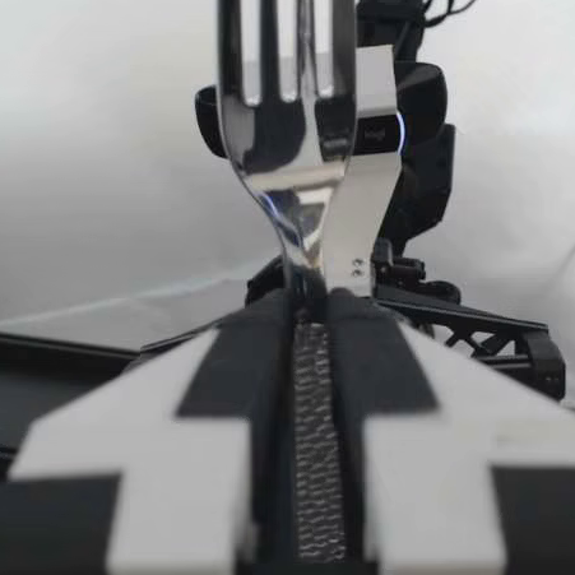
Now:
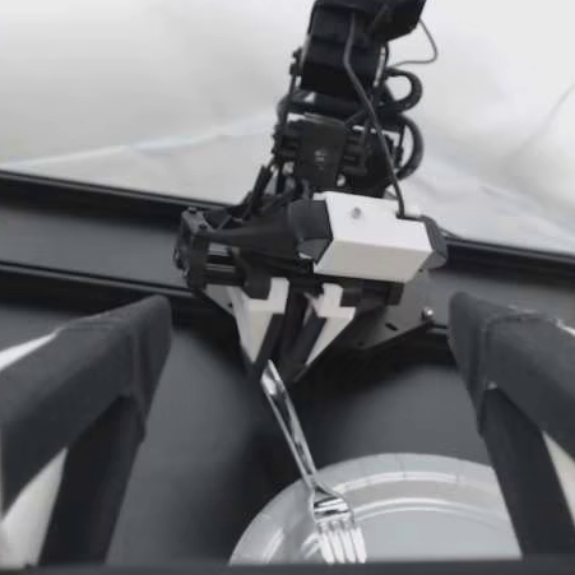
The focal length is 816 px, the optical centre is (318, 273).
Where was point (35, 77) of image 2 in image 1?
[36, 232]
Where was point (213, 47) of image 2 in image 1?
[217, 197]
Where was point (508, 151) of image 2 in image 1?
[521, 298]
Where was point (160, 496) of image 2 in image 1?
out of view
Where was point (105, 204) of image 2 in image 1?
[104, 368]
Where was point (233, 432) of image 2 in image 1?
out of view
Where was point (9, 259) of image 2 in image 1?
[0, 442]
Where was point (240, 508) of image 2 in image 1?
out of view
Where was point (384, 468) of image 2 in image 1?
out of view
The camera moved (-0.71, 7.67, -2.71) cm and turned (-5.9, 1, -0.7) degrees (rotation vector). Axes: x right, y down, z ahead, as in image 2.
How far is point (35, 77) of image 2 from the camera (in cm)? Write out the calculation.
In image 1: (36, 232)
Lens distortion: small
Corrected for the turn = (36, 232) rotated by (5.9, -1, 0.7) degrees = (18, 143)
Shift in y = 143 − 77 = 66 px
Pixels from centre = 143 − 273 = -130 px
Depth = (focal length × move down − pixels from centre × move ahead) / shift = (816 × 7.67 − (-130) × (-2.71)) / 66 = (6258.72 − 352.3) / 66 = 5906.42 / 66 = 89.5 cm
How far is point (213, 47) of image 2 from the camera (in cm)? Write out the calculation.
In image 1: (217, 197)
Lens distortion: small
Corrected for the turn = (217, 197) rotated by (5.9, -1, 0.7) degrees = (202, 109)
Shift in y = 109 − 47 = 62 px
Pixels from centre = 109 − 273 = -164 px
Depth = (focal length × move down − pixels from centre × move ahead) / shift = (816 × 7.67 − (-164) × (-2.71)) / 62 = (6258.72 − 444.44) / 62 = 5814.28 / 62 = 93.8 cm
